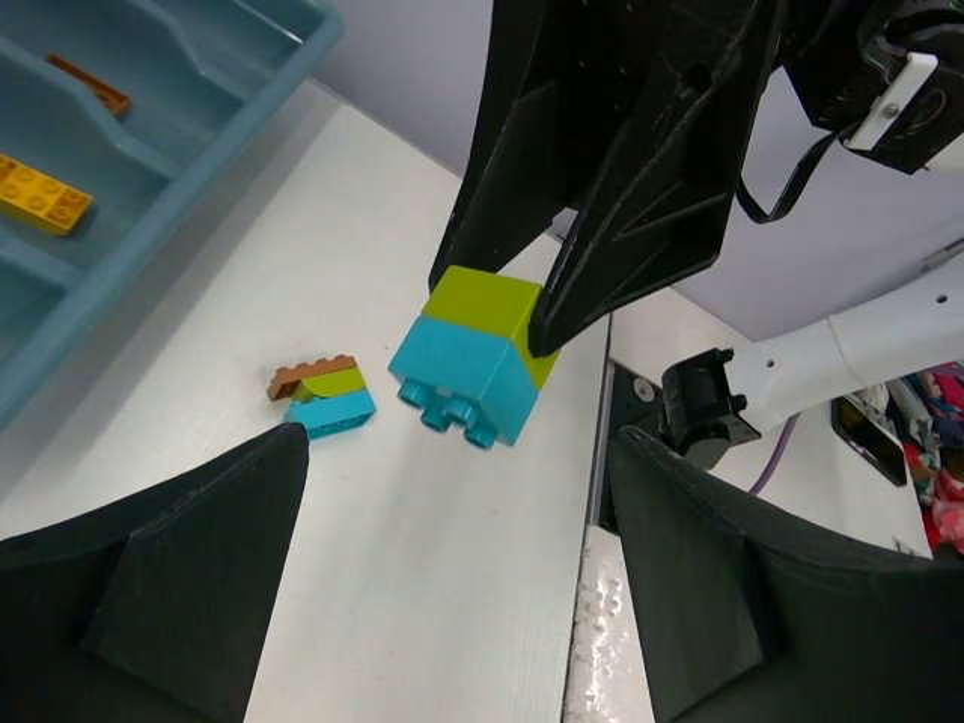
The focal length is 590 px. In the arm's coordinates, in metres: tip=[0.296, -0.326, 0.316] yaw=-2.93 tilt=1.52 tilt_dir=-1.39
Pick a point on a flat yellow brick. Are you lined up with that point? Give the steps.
Flat yellow brick: at (38, 193)
Where the gripper would land if lowered straight down: (234, 643)
Error right in the image ≈ -0.200 m
Error up in the image ≈ 0.256 m
Image right, in the arm's axes = (cos(yaw), sin(yaw)) = (cos(-2.93), sin(-2.93)) = (-0.978, -0.210)
Image up, in the arm's axes = (-sin(yaw), cos(yaw)) = (0.210, -0.978)
Move = error right × image right + error up × image up = -0.200 × (-0.978, -0.210) + 0.256 × (0.210, -0.978) = (0.249, -0.208) m
New position = tip + move = (0.296, -0.326) + (0.249, -0.208) = (0.545, -0.534) m
Distance to move = √(0.249² + (-0.208)²) = 0.324 m
Lined up (within 0.02 m)? 0.324 ≥ 0.02, so no
